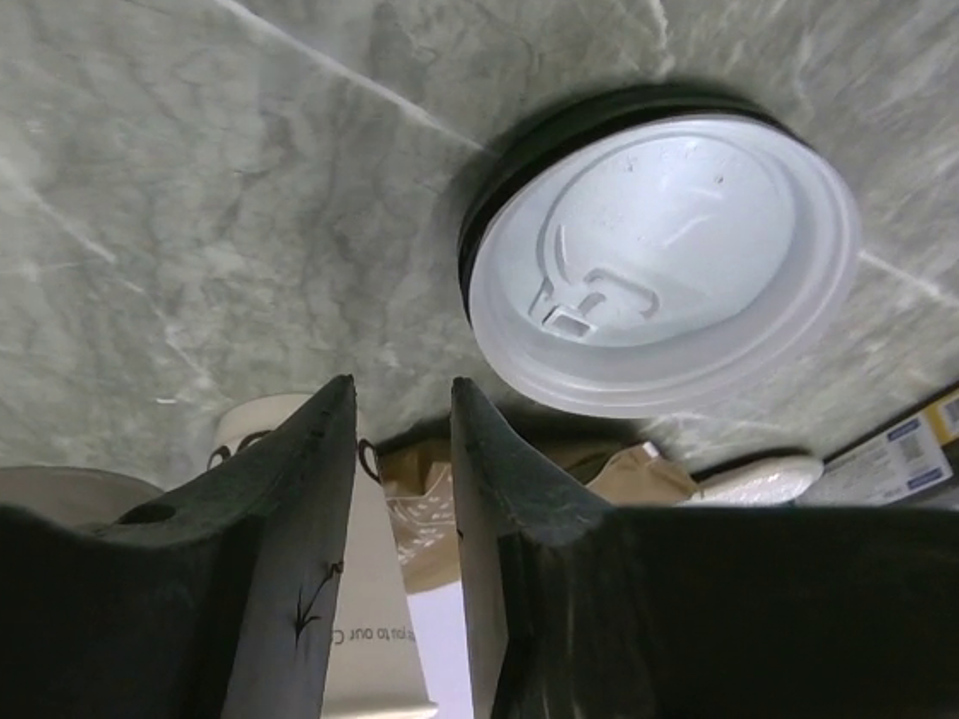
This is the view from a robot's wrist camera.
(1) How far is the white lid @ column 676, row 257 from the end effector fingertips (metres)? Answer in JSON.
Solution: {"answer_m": 0.081}
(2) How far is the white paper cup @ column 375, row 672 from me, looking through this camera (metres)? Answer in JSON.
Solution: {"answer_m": 0.200}
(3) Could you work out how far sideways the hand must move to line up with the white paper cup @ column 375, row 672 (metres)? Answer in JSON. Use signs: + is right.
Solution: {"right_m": -0.009}
